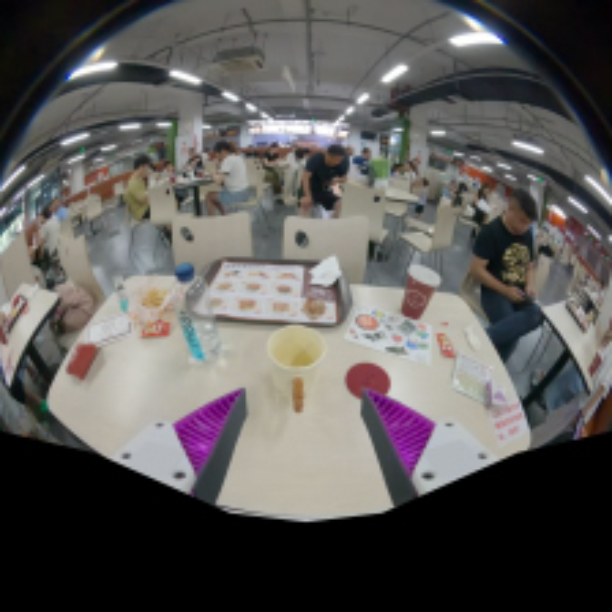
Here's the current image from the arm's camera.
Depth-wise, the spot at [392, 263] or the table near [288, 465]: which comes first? the table near [288, 465]
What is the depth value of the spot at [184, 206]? 2781 millimetres
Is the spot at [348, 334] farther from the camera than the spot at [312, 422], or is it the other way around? the spot at [348, 334]
